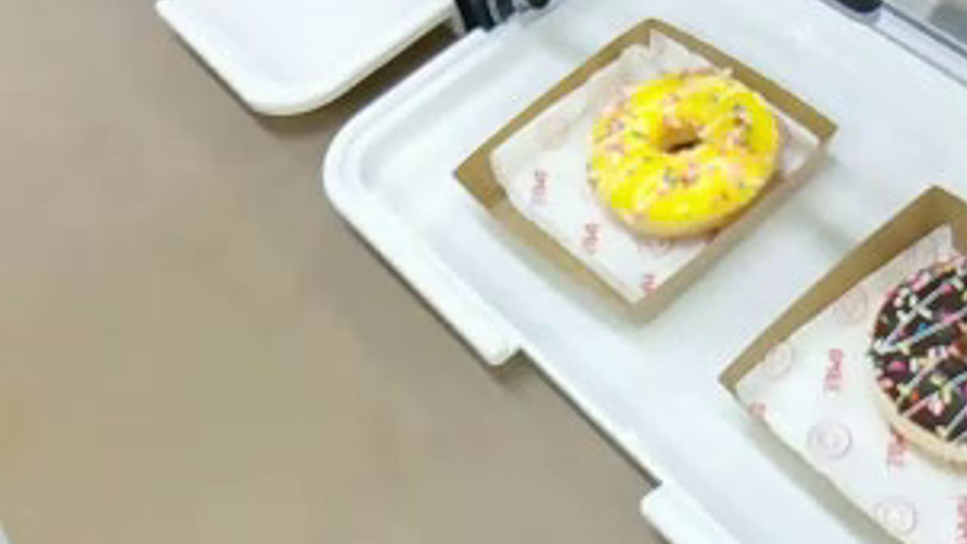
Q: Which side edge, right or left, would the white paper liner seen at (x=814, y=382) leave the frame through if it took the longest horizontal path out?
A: left
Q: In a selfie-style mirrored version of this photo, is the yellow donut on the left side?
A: yes
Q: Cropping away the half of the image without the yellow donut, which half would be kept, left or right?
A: right
